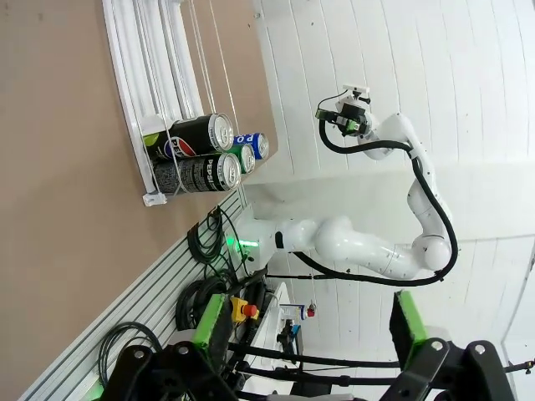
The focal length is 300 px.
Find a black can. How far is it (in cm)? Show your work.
Location: (209, 173)
Endpoints: (196, 157), (198, 191)
Size in pixels = √((198 - 196)² + (191 - 157)²) = 34 px
Physical size ≈ 5.1 cm
Depth = focal length × physical size / size in pixels = 300 × 5.1 / 34 = 45.0 cm
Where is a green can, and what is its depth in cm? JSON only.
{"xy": [244, 152], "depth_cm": 49.0}
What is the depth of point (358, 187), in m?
1.925
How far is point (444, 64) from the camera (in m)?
1.451
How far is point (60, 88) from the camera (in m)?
0.302
